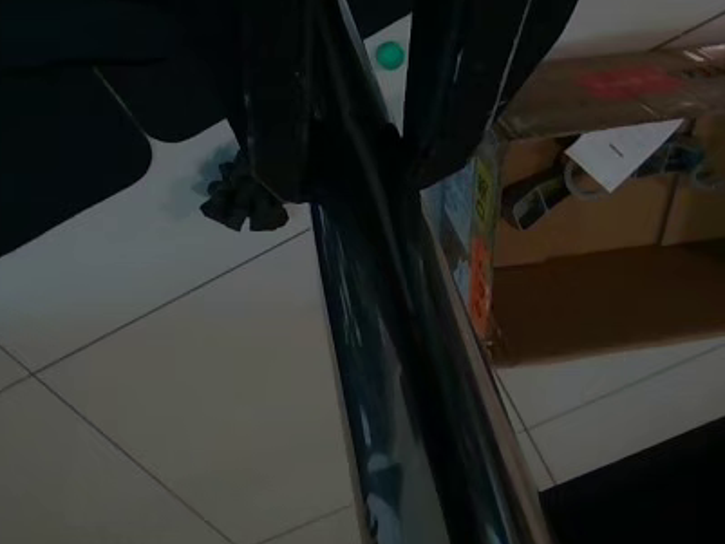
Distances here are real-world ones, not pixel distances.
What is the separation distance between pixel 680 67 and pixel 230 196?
0.489 m

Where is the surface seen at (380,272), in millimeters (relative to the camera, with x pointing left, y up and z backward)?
(-2, 0, -95)

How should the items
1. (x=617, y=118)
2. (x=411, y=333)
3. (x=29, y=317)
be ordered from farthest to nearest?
(x=29, y=317), (x=617, y=118), (x=411, y=333)

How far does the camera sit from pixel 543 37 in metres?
0.077

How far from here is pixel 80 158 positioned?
0.728 meters

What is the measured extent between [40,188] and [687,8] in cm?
71.8

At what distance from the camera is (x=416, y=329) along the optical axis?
0.093m

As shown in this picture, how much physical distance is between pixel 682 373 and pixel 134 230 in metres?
0.849

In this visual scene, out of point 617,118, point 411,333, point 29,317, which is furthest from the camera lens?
point 29,317

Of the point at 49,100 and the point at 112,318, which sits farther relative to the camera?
the point at 112,318

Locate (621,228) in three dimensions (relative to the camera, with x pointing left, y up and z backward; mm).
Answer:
(-324, 56, -942)

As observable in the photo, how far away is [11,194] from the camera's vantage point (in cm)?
73.6

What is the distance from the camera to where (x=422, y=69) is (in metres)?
0.086

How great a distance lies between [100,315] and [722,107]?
0.711m

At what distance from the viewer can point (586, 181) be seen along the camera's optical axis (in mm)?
861

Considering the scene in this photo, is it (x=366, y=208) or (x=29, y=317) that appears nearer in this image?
(x=366, y=208)

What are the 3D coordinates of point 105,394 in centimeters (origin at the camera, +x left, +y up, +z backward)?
(34.9, -16.6, -93.8)

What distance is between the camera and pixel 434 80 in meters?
0.083

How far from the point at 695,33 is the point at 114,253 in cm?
69.2

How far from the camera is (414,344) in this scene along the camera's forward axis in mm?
92

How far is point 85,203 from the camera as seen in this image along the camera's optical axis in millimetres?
762

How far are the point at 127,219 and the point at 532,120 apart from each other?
1.458 ft

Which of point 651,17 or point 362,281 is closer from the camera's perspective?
point 362,281
